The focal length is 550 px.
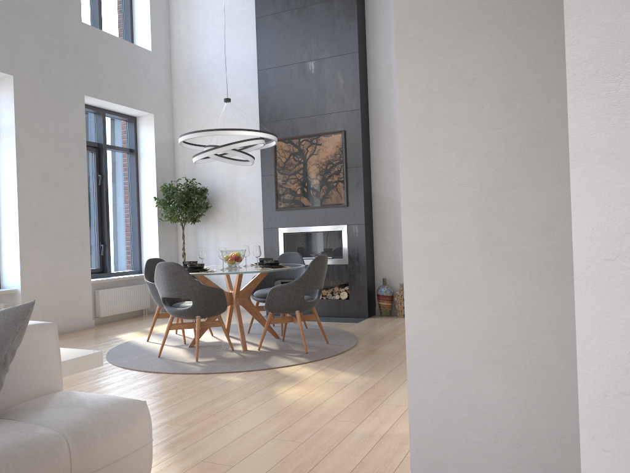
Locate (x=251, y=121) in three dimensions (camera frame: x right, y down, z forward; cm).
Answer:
(-94, -169, 804)

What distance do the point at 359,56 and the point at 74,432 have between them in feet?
19.9

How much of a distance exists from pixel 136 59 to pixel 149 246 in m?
2.74

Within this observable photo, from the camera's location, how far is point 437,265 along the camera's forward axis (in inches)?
83.3

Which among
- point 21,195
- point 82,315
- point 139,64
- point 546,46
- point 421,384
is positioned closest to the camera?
point 546,46

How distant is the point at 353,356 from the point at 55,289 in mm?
3901

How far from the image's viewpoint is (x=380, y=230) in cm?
722

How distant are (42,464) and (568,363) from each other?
6.02 feet

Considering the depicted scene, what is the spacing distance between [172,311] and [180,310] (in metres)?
0.10

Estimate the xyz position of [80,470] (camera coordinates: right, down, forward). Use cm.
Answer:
(-84, 84, 195)

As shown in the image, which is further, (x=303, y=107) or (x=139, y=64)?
(x=139, y=64)

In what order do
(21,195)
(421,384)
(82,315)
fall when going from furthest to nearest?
1. (82,315)
2. (21,195)
3. (421,384)

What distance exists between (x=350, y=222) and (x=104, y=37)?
4.17m

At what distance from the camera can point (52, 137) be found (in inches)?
259

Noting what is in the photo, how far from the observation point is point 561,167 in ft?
6.32

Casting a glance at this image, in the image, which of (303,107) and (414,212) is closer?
(414,212)

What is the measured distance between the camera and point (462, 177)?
2.07 m

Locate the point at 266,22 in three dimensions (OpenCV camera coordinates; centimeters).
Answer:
(-68, -295, 754)

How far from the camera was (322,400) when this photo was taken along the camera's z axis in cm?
355

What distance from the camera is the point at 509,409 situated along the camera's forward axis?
79.2 inches

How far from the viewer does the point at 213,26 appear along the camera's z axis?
27.2ft

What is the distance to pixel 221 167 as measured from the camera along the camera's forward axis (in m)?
8.27

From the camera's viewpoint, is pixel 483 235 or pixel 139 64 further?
pixel 139 64
